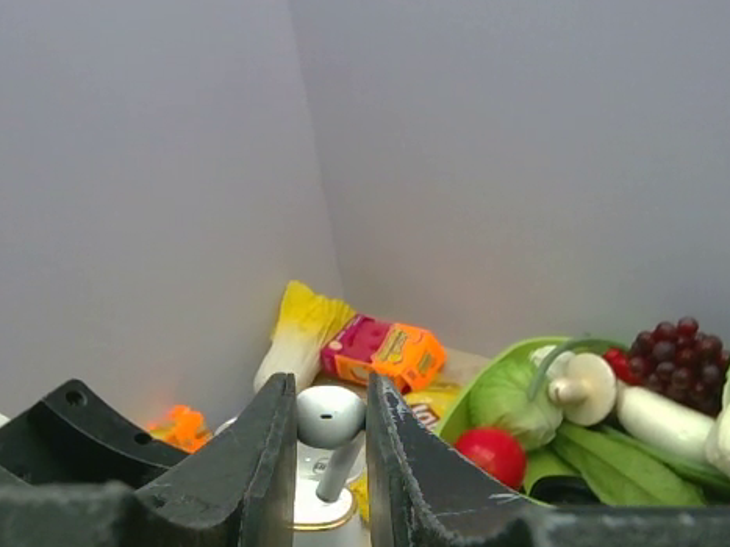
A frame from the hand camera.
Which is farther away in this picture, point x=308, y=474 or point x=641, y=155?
I think point x=641, y=155.

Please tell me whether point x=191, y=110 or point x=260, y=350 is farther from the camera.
It would be point x=260, y=350.

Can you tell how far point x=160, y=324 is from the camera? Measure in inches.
About 32.1 in.

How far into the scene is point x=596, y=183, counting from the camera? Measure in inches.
Somewhere near 27.6 in.

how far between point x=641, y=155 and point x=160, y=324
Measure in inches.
That's roughly 24.2 in.

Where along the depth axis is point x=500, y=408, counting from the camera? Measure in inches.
It's 25.5 in away.

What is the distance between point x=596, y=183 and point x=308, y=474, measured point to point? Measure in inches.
About 23.9 in apart.

